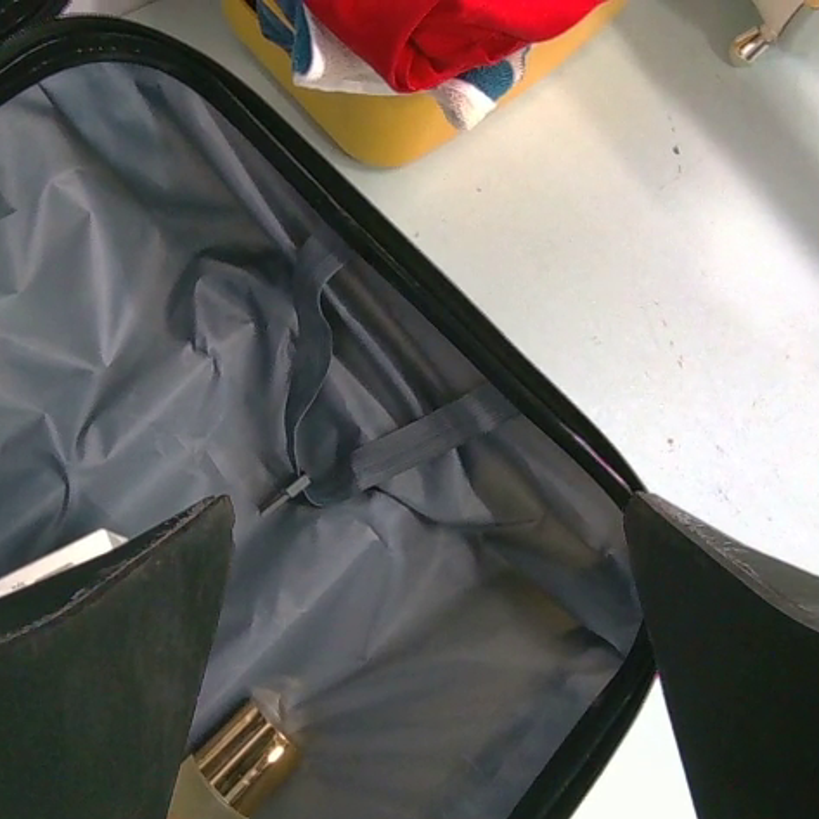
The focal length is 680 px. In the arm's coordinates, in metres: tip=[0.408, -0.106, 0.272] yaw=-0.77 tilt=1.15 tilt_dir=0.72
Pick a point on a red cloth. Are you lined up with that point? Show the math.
Red cloth: pixel (419, 44)
Where the gripper would land if lowered straight down: (359, 562)
Error right in the image ≈ 0.012 m
Error up in the image ≈ 0.211 m
Image right, in the arm's axes = (cos(yaw), sin(yaw)) = (cos(-0.77), sin(-0.77)) = (0.718, -0.696)
Image up, in the arm's axes = (-sin(yaw), cos(yaw)) = (0.696, 0.718)
Move = error right × image right + error up × image up = 0.012 × (0.718, -0.696) + 0.211 × (0.696, 0.718) = (0.155, 0.143) m
New position = tip + move = (0.408, -0.106) + (0.155, 0.143) = (0.563, 0.037) m
Distance to move = √(0.155² + 0.143²) = 0.211 m
Lined up (within 0.02 m)? 0.211 ≥ 0.02, so no
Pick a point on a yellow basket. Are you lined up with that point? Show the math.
Yellow basket: pixel (385, 130)
Where the gripper would land if lowered straight down: (359, 562)
Error right in the image ≈ 0.009 m
Error up in the image ≈ 0.259 m
Image right, in the arm's axes = (cos(yaw), sin(yaw)) = (cos(-0.77), sin(-0.77)) = (0.718, -0.696)
Image up, in the arm's axes = (-sin(yaw), cos(yaw)) = (0.696, 0.718)
Move = error right × image right + error up × image up = 0.009 × (0.718, -0.696) + 0.259 × (0.696, 0.718) = (0.187, 0.180) m
New position = tip + move = (0.408, -0.106) + (0.187, 0.180) = (0.595, 0.074) m
Distance to move = √(0.187² + 0.180²) = 0.260 m
Lined up (within 0.02 m)? 0.260 ≥ 0.02, so no
